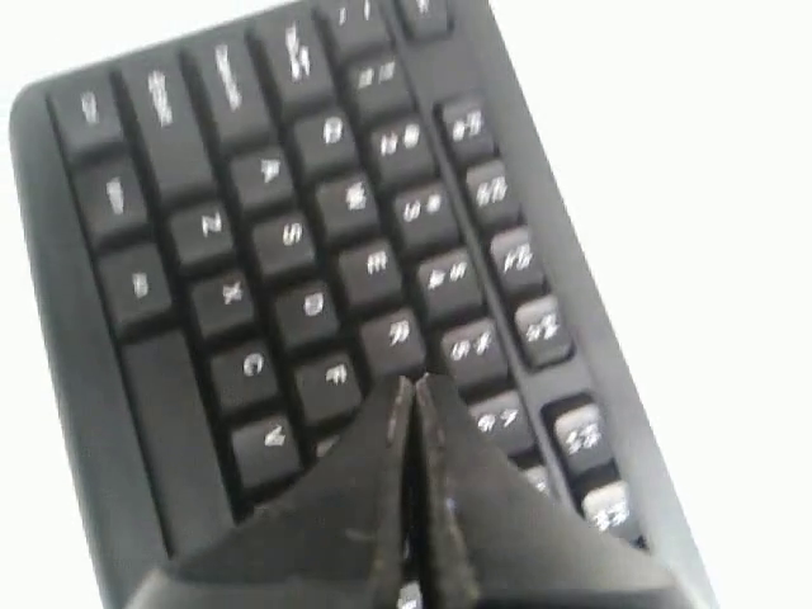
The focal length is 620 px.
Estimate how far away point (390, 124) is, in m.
0.170
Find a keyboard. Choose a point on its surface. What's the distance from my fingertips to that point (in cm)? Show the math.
Where the fingertips would meet: pixel (412, 455), depth ≈ 12.0 cm
Keyboard: pixel (288, 206), depth ≈ 16.6 cm
Forward = object depth - fingertip depth = 16.6 - 12.0 = 4.6 cm
Right of the fingertips ≈ -3.2 cm
Down from the fingertips ≈ -5.3 cm
Total distance = √(forward² + right² + down²) = √(4.6² + (-3.2)² + (-5.3)²) = 7.7 cm
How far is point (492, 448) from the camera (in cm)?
8.8
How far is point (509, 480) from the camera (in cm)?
7.8
